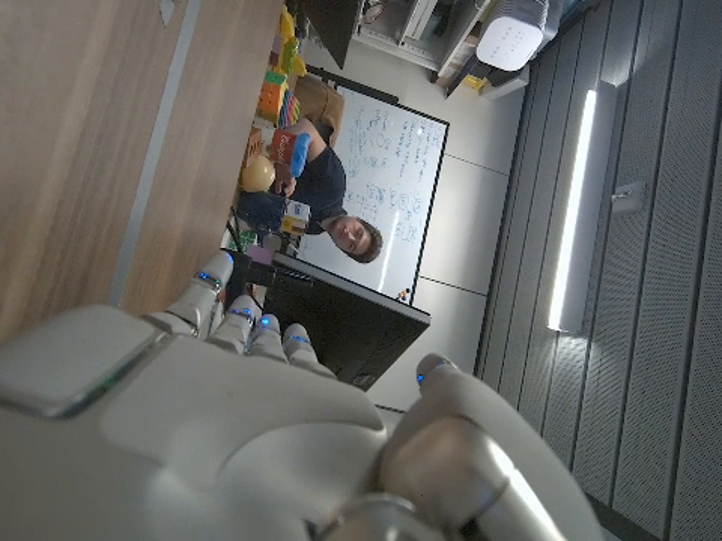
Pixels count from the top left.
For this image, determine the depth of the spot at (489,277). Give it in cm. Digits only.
263.7
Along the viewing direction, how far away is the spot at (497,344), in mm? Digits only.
2393
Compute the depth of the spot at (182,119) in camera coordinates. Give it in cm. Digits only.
32.1
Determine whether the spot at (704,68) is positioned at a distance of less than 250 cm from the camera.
Yes
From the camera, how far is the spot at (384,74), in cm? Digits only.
273.5
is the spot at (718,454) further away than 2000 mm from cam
No
